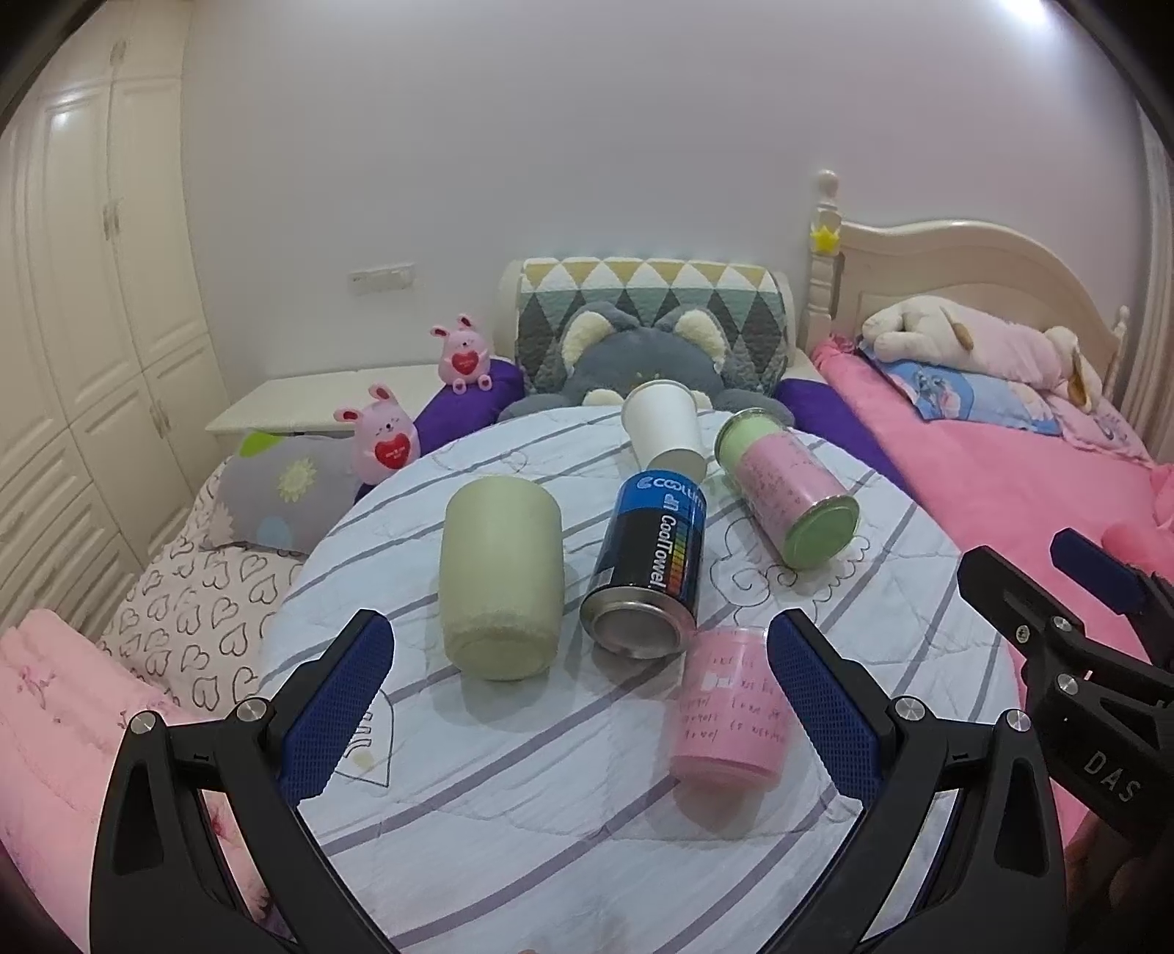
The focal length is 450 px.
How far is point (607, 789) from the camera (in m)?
0.181
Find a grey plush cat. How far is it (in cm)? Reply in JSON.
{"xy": [609, 352], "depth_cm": 92.0}
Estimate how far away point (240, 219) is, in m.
1.071
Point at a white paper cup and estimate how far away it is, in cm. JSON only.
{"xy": [658, 415], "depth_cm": 37.0}
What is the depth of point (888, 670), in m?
0.213
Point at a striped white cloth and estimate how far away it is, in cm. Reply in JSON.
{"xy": [515, 816], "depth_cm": 16.9}
